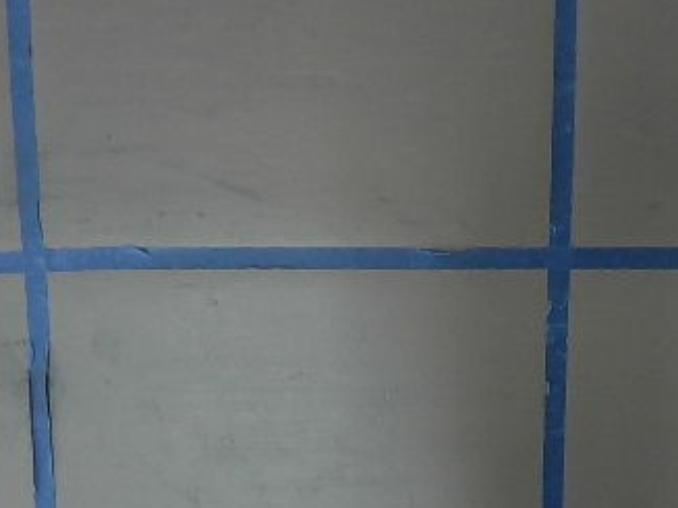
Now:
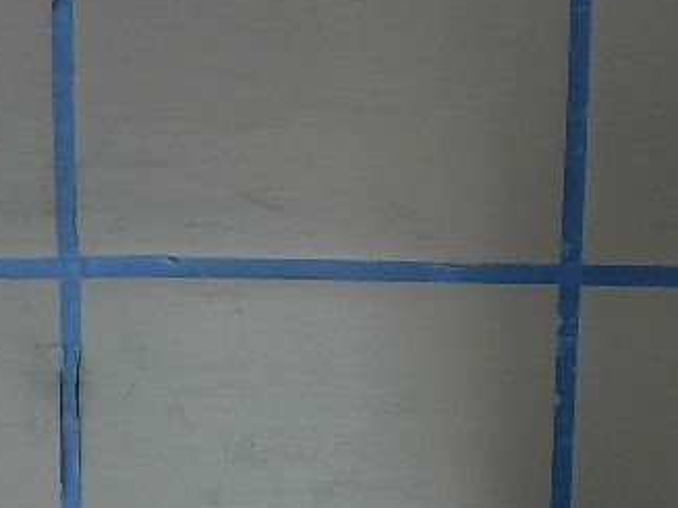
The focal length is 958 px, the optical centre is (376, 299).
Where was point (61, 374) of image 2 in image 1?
[29, 372]
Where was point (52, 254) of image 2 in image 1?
[16, 247]
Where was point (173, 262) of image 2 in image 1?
[143, 253]
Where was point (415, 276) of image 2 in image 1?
[398, 263]
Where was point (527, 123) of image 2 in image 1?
[512, 100]
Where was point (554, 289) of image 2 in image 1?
[542, 273]
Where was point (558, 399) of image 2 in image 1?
[549, 387]
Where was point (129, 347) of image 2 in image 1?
[100, 343]
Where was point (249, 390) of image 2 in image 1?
[227, 385]
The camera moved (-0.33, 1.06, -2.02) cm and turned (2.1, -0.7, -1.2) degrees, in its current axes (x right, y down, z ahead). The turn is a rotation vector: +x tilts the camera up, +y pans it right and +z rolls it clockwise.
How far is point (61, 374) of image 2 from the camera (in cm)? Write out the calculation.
Same point in image 1: (29, 372)
Lens distortion: small
Corrected for the turn = (29, 372) rotated by (-2.1, 0.7, 1.2) degrees = (39, 400)
Disparity in y = 400 - 374 = 26 px
Pixels from centre = 400 - 299 = 101 px
Depth = (focal length * move down - pixels from centre * move ahead) / disparity = (958 * 1.06 - 101 * (-2.02)) / 26 = (1015.48 - (-204.02)) / 26 = 1219.5 / 26 = 46.9 cm
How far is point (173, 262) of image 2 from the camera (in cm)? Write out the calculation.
Same point in image 1: (143, 253)
Lens distortion: small
Corrected for the turn = (143, 253) rotated by (-2.1, 0.7, 1.2) degrees = (156, 284)
Disparity in y = 284 - 262 = 22 px
Pixels from centre = 284 - 299 = -15 px
Depth = (focal length * move down - pixels from centre * move ahead) / disparity = (958 * 1.06 - (-15) * (-2.02)) / 22 = (1015.48 - 30.3) / 22 = 985.18 / 22 = 44.8 cm
